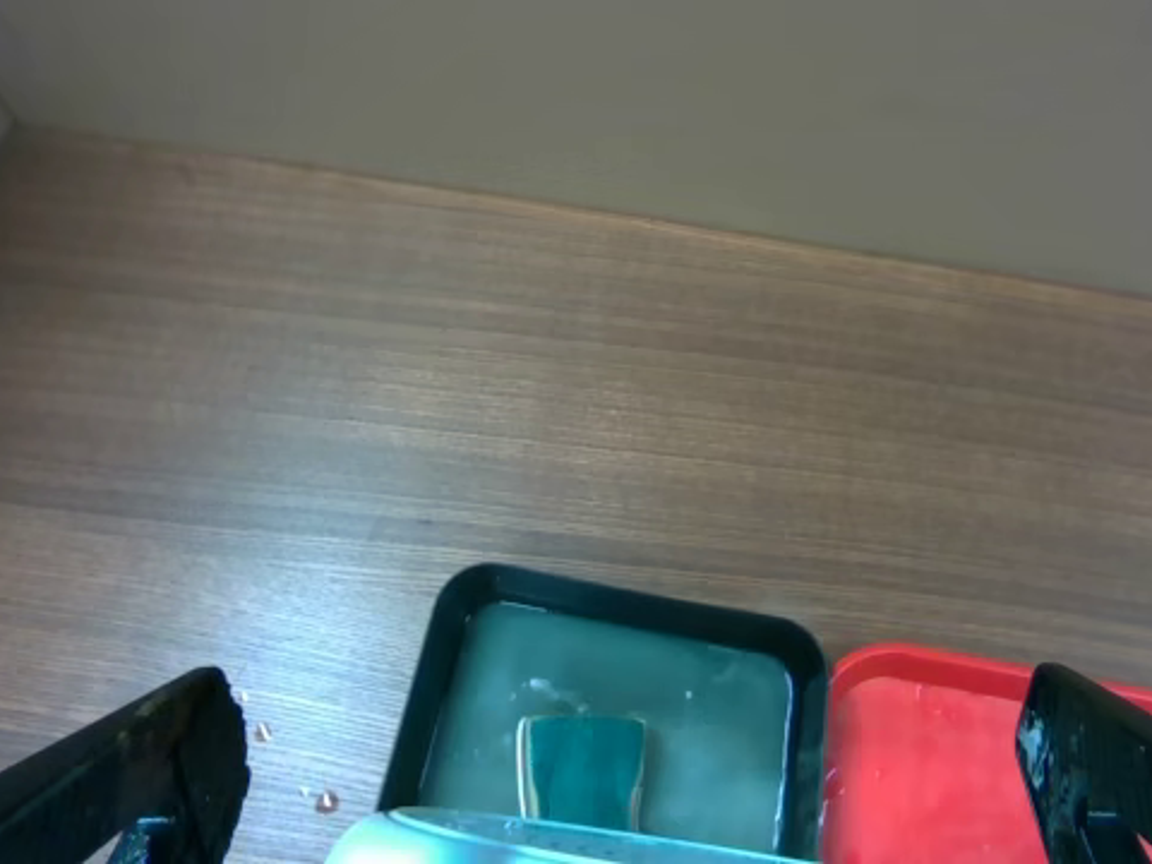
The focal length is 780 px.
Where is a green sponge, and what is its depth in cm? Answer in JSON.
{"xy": [579, 752], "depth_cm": 34.8}
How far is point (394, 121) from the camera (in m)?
0.511
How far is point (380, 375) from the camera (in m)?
0.475
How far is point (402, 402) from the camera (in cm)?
46.8
